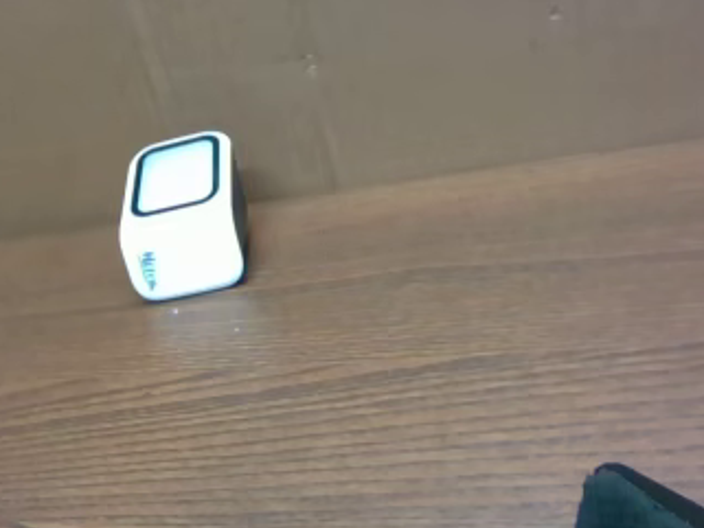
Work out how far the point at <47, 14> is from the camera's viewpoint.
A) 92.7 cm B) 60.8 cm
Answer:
B
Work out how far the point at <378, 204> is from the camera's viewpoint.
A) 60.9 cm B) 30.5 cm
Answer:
A
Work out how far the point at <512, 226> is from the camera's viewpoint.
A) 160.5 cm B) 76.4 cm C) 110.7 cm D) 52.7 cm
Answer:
D
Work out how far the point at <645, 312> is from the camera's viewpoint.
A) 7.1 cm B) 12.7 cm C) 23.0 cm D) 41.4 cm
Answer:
D
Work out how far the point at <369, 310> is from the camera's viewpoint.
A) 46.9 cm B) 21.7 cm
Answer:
A
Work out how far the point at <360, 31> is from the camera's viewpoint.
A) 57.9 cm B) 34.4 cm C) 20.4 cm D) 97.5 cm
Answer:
A
